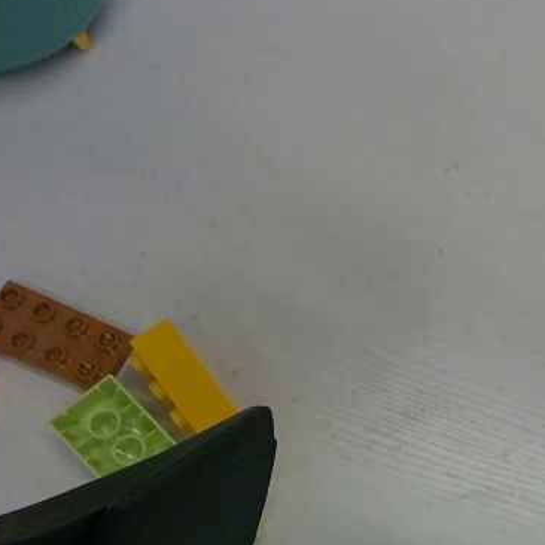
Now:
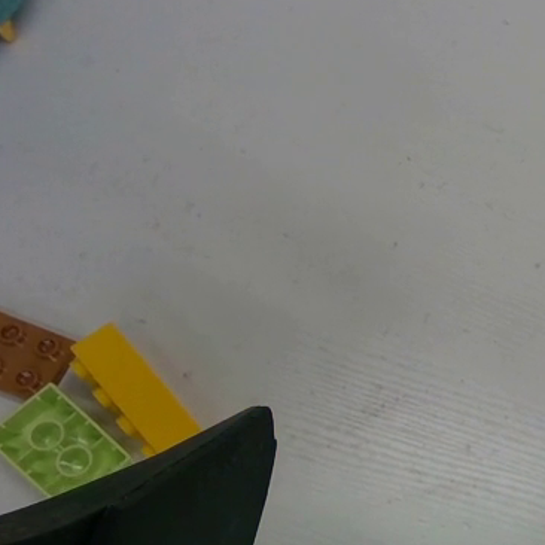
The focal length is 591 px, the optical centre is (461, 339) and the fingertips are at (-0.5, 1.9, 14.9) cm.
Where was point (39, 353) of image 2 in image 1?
[100, 346]
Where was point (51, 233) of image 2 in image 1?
[115, 231]
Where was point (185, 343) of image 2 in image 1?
[235, 341]
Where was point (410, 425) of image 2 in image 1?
[448, 430]
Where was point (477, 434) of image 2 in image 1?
[514, 441]
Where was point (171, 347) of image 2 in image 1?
[222, 345]
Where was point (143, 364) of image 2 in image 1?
[196, 359]
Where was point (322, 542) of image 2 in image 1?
[358, 542]
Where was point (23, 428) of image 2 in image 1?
[83, 416]
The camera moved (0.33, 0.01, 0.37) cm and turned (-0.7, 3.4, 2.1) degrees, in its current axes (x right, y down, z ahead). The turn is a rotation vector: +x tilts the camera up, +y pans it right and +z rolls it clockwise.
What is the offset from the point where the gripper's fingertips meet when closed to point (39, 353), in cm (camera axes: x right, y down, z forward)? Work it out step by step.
In image 1: (100, 346)
Lens distortion: too large to triangulate
Depth ≈ 25.7 cm
Right of the camera ≈ -18.6 cm
Down from the camera ≈ 0.6 cm
From the fingertips = (right, down, depth) - fingertips = (-18.6, 0.6, 25.7) - (-0.5, 1.9, 14.9) = (-18.1, -1.3, 10.8) cm
Would the fingertips close on that exact spot? no
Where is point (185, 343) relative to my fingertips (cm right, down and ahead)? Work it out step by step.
In image 1: (235, 341)
Lens distortion: small
Without the rotation = (235, 341) rotated by (0.7, -3.4, -2.1) degrees = (194, 343)
Parallax in x = 194 - 185 = 9 px, too small to triangulate
Depth ≈ 28.8 cm
Right of the camera ≈ -13.6 cm
Down from the camera ≈ 0.2 cm
From the fingertips = (right, down, depth) - fingertips = (-13.6, 0.2, 28.8) - (-0.5, 1.9, 14.9) = (-13.1, -1.7, 13.9) cm
Would the fingertips close on that exact spot? no
